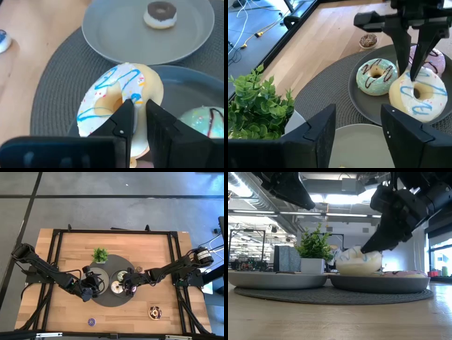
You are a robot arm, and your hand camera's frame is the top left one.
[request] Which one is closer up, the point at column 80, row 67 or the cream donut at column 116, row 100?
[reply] cream donut at column 116, row 100
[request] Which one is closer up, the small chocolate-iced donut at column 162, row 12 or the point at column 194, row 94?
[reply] point at column 194, row 94
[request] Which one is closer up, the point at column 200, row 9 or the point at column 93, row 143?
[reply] point at column 93, row 143
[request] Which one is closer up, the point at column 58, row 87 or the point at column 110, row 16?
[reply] point at column 58, row 87
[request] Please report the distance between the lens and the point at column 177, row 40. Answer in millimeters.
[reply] 209
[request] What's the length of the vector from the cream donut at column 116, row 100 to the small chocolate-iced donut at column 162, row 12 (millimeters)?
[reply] 166
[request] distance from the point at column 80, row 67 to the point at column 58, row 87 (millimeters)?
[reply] 41
